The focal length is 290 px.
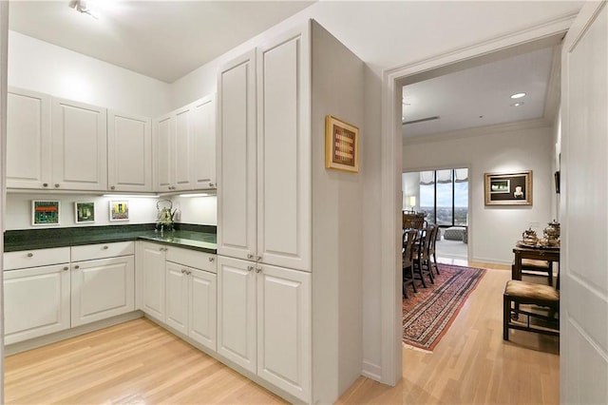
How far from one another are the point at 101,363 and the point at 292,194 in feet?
6.90

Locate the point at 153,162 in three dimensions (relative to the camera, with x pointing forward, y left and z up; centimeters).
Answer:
(353, 181, 49)

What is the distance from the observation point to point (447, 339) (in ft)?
8.83

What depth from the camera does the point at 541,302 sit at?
250cm

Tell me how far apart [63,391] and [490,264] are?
6.65 meters

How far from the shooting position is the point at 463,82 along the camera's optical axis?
385 centimetres

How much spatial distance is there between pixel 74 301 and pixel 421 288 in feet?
13.5

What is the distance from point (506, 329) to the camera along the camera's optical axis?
266 cm

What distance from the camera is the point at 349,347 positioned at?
6.54 feet

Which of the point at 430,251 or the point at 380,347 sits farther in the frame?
the point at 430,251

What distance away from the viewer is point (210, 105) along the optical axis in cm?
290

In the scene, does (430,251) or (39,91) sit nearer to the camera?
(39,91)

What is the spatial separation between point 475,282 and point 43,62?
20.1ft

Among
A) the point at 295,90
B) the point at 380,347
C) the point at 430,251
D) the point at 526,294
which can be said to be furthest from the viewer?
the point at 430,251

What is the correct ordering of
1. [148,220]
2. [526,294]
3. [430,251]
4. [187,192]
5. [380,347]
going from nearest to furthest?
[380,347]
[526,294]
[187,192]
[148,220]
[430,251]

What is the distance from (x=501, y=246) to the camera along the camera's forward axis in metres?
5.88

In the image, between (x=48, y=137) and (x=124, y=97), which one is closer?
(x=48, y=137)

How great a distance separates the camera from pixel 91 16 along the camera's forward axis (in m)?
2.58

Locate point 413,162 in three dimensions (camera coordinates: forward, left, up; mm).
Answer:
(7133, -2670, 982)

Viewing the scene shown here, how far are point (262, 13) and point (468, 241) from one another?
5951mm

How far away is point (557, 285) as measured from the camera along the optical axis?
3.61 m

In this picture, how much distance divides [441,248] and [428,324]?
6006 millimetres

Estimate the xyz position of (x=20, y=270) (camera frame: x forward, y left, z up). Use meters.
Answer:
(2.44, 2.36, -0.57)
